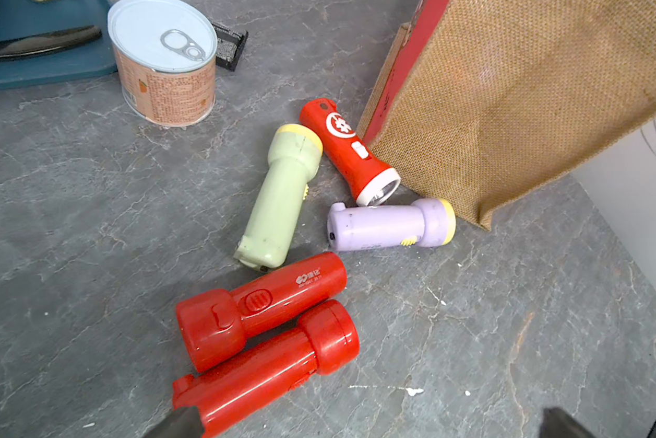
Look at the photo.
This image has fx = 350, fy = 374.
(1) fingertips to the white lid located at (141, 15), full move in tool frame pls
A: left by 17.7 centimetres, up by 9.8 centimetres, forward by 24.8 centimetres B: right by 17.7 centimetres, up by 9.8 centimetres, forward by 24.8 centimetres C: left by 17.7 centimetres, down by 9.8 centimetres, forward by 24.8 centimetres D: right by 17.7 centimetres, down by 9.8 centimetres, forward by 24.8 centimetres
Solution: A
(2) fingertips to the green flashlight located at (295, 150), full move in tool frame pls
A: right by 6.3 centimetres, up by 0.3 centimetres, forward by 23.1 centimetres B: left by 6.3 centimetres, up by 0.3 centimetres, forward by 23.1 centimetres
Solution: B
(3) Would you say the red flashlight located at (371, 176) is less than 50 centimetres from the gripper's fingertips?
A: Yes B: No
Solution: A
(4) Is the lilac flashlight located at (420, 224) positioned less than 10 centimetres from the arm's fingertips?
A: Yes B: No
Solution: B
